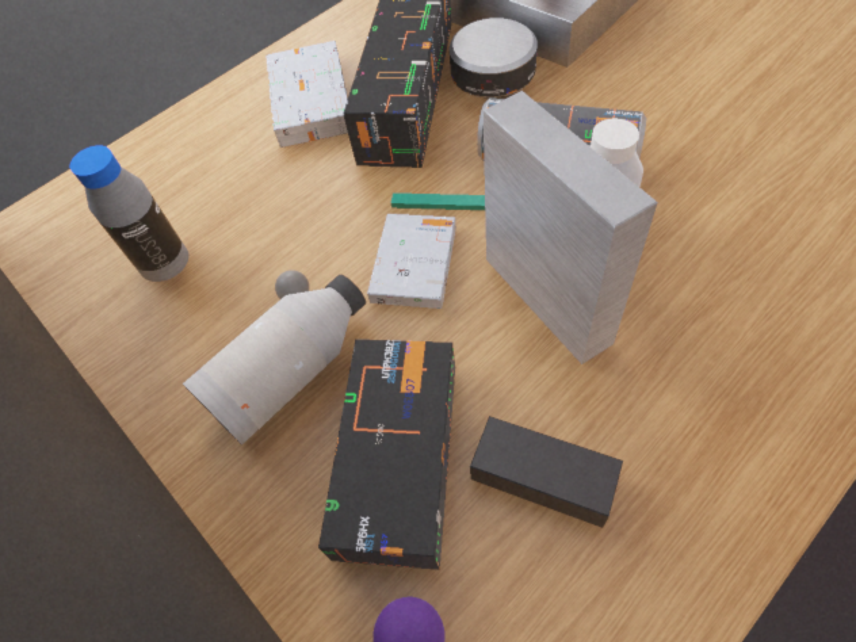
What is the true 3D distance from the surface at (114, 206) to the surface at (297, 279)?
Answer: 141 millimetres.
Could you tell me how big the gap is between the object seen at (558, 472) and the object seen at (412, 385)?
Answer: 16 millimetres.
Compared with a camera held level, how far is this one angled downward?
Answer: 57 degrees.
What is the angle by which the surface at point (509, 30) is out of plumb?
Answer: 90 degrees.
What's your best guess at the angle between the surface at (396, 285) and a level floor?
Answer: 0 degrees.
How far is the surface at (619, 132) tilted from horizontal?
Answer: 0 degrees.
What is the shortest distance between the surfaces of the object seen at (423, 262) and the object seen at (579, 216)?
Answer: 29 millimetres.
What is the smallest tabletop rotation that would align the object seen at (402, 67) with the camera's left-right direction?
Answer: 82 degrees.
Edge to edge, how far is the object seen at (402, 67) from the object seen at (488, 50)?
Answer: 10 millimetres.
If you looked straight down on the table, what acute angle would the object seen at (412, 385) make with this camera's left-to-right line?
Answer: 85 degrees.
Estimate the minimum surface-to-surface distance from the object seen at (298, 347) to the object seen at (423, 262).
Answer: 10 millimetres.
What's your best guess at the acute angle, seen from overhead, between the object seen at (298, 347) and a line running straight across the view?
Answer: 48 degrees.
